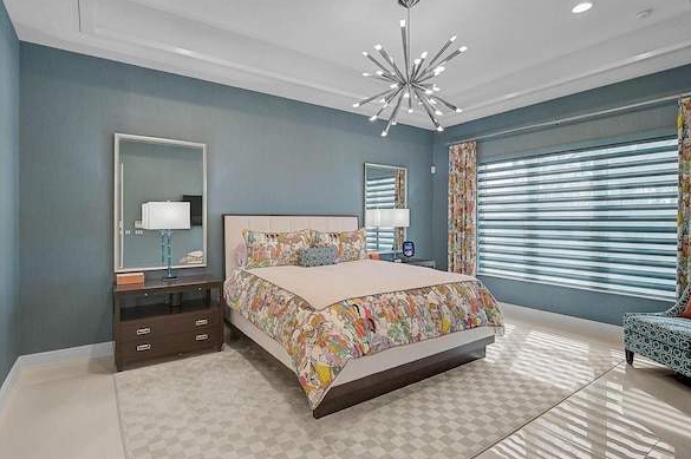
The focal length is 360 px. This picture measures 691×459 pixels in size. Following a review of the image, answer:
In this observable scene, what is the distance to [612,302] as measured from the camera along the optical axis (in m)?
4.23

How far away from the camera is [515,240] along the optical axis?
17.1ft

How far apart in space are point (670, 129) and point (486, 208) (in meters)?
2.25

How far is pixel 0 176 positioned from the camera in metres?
2.49

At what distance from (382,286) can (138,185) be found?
8.57 feet

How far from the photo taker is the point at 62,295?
3183 mm

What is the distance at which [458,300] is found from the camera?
3.06 m

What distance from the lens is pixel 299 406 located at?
2.51 meters

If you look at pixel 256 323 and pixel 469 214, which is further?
pixel 469 214

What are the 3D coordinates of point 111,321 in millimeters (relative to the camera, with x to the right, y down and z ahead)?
(-2295, 901, 3416)

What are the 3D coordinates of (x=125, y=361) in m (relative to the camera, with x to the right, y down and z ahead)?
(-1.90, 1.14, 3.01)

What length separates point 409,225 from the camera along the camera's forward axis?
18.8 feet

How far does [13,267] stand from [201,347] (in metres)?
1.67

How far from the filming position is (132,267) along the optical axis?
3.48 m

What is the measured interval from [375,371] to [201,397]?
4.27 ft

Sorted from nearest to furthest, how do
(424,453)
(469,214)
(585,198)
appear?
(424,453) → (585,198) → (469,214)

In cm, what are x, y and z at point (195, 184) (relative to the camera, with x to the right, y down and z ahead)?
(-165, -49, 383)

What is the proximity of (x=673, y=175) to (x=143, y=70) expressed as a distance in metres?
5.60

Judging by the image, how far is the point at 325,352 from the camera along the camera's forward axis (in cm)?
223

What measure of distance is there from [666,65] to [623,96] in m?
0.44

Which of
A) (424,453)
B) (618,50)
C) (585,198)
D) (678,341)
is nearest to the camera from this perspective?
(424,453)

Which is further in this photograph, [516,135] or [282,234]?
[516,135]

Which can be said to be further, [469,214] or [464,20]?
[469,214]
